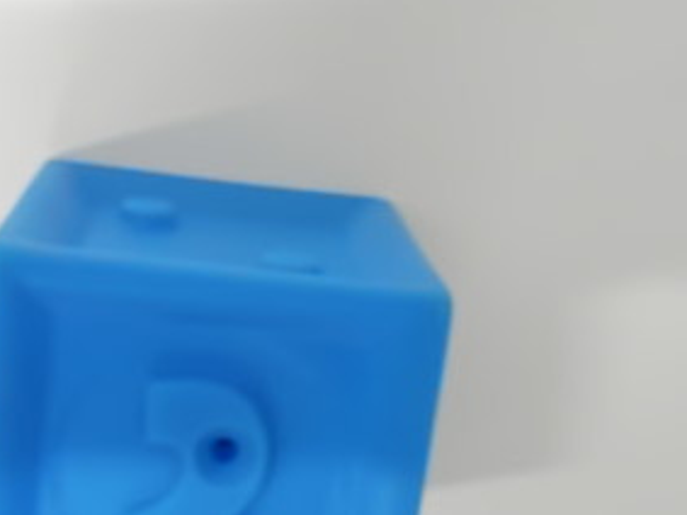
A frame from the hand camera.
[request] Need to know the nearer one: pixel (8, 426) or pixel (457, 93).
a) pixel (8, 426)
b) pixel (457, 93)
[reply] a)
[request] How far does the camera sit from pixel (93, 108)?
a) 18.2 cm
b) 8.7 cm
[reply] a)
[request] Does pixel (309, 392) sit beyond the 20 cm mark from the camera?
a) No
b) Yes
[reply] a)
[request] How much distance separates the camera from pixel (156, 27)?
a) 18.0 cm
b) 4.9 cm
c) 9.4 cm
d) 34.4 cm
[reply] a)
